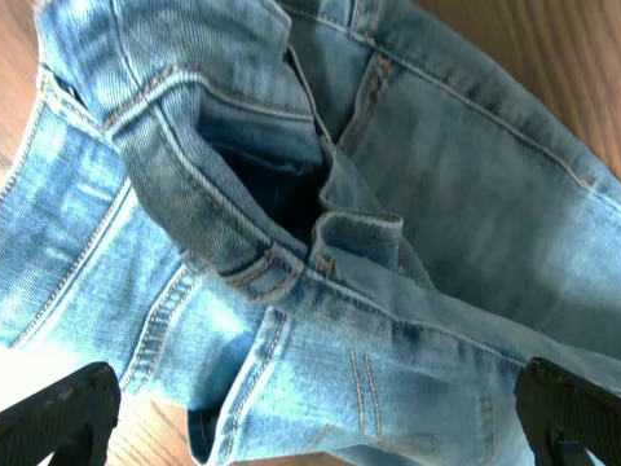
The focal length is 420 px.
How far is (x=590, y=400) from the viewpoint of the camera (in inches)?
2.75

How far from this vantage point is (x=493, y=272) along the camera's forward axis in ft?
0.810

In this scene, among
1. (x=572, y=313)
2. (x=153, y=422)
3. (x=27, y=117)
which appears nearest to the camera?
(x=27, y=117)

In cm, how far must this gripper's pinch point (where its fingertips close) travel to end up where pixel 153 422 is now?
18.0

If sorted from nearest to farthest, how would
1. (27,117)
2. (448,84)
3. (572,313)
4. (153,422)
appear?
(27,117), (448,84), (153,422), (572,313)

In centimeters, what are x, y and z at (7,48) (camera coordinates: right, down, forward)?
(-12.8, -7.8, 17.9)

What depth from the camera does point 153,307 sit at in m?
0.187

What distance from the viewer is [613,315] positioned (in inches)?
10.82

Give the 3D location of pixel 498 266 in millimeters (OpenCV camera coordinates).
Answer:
(112, 20, 247)

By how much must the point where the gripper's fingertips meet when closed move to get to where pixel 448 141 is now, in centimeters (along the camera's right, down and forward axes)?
(7.3, -8.3, 12.8)

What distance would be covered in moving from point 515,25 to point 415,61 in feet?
0.200

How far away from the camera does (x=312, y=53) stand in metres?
0.195

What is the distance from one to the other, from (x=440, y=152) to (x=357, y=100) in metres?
0.054

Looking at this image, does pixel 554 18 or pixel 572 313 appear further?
pixel 572 313

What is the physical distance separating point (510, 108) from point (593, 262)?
0.118 m

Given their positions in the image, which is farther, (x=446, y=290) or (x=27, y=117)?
(x=446, y=290)

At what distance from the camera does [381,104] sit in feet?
0.687

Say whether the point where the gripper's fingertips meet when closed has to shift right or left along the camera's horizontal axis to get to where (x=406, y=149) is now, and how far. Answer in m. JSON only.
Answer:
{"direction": "right", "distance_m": 0.049}

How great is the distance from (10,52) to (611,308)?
364 mm

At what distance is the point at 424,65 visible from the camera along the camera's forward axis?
0.208 meters

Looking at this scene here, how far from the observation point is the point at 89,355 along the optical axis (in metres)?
0.186

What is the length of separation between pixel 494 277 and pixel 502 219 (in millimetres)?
35

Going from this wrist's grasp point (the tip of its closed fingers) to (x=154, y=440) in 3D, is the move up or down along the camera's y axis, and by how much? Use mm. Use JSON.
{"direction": "down", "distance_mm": 83}

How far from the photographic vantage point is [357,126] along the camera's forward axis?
0.684 ft

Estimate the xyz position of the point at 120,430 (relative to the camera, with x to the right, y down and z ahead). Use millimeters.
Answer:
(-105, 109, 233)
